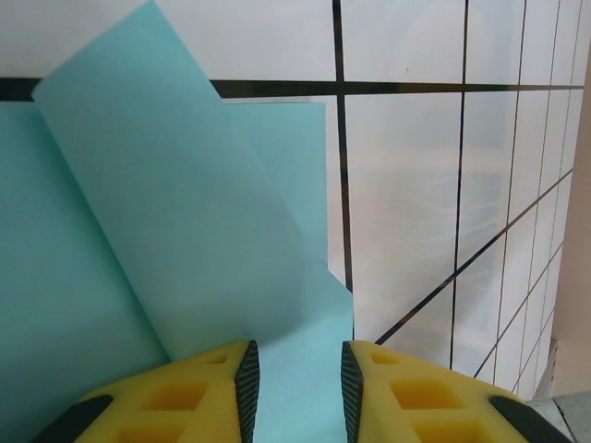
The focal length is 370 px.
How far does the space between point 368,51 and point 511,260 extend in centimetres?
25.0

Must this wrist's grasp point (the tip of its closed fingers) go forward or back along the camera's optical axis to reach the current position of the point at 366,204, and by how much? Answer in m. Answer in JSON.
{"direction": "forward", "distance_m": 0.037}

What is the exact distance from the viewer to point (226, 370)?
7.3 cm

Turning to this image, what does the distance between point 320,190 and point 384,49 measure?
0.057 metres

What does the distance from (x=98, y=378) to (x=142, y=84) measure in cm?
5.8

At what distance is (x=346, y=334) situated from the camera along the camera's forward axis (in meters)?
0.131

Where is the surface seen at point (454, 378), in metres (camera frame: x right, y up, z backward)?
(0.031, -0.030, -0.069)

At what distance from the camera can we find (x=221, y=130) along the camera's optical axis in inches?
3.25

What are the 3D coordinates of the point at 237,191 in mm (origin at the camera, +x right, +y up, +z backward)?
(-13, 8, -88)

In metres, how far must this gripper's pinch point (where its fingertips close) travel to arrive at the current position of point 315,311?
0.024

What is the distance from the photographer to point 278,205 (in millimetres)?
98

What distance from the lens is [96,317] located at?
0.069m

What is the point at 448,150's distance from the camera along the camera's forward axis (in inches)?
6.89

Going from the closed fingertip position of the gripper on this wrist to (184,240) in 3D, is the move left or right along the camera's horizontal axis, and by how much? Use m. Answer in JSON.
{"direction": "left", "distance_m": 0.025}

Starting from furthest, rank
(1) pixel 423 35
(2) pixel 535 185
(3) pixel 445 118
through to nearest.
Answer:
(2) pixel 535 185 → (3) pixel 445 118 → (1) pixel 423 35

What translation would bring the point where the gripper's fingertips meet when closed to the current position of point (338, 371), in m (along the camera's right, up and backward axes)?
(0.015, -0.019, -0.037)

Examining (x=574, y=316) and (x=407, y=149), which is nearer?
(x=407, y=149)

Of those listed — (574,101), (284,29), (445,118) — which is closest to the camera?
(284,29)

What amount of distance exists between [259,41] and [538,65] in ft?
0.930

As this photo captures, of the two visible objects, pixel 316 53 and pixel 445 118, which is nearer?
pixel 316 53

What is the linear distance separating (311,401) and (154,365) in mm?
63

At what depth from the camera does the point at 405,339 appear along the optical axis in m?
0.171

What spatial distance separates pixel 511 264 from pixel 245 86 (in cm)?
29.3

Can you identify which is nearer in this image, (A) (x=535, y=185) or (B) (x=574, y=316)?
(A) (x=535, y=185)

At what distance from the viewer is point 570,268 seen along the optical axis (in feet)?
1.828

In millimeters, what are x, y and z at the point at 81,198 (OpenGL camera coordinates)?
(-38, 4, -64)

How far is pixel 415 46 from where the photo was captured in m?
0.140
